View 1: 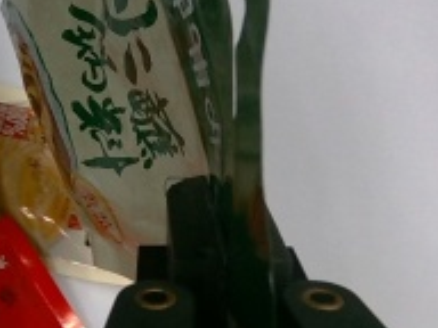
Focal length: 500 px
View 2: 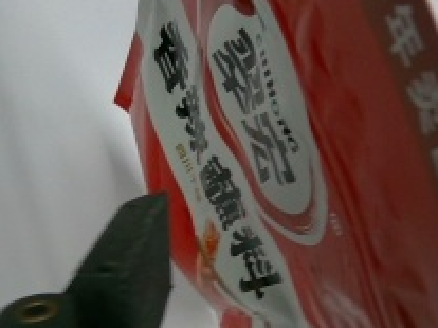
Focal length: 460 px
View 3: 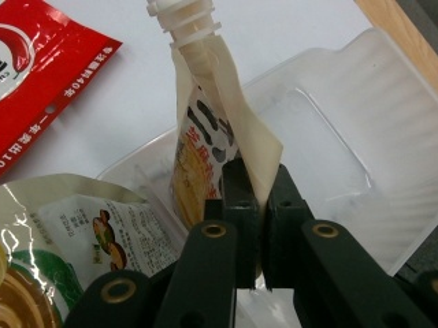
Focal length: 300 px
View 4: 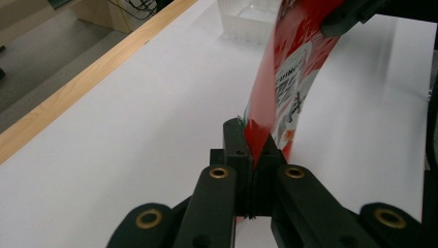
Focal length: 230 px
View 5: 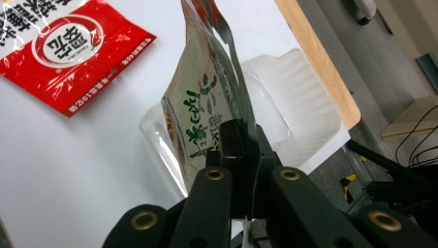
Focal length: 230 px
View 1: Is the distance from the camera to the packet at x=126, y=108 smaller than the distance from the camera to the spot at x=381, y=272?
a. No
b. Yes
b. Yes
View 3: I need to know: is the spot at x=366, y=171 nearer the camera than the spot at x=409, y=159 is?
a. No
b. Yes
a. No
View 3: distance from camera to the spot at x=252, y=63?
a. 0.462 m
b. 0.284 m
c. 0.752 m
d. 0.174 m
b. 0.284 m
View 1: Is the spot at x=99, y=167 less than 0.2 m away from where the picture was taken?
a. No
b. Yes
b. Yes
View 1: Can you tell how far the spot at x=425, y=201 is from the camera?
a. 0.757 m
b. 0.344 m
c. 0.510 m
b. 0.344 m
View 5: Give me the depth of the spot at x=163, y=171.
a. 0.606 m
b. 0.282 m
b. 0.282 m
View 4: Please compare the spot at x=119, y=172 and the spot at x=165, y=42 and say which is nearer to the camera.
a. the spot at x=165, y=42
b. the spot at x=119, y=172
b. the spot at x=119, y=172
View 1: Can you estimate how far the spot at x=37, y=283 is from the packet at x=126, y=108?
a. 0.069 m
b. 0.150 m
b. 0.150 m
